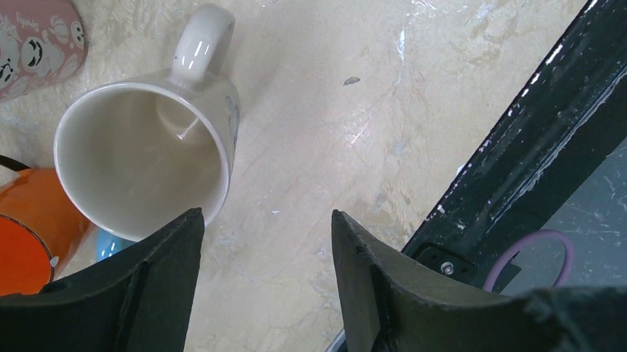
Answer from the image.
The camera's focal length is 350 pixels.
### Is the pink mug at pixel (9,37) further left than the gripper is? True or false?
True.

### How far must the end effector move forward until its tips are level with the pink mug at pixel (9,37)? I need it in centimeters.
10.7

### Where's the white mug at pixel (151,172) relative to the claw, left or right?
left

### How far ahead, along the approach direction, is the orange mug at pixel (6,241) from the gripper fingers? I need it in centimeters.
5.5

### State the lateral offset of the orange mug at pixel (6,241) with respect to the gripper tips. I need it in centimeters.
21.4 left

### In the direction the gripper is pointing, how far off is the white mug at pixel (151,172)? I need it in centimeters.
6.9

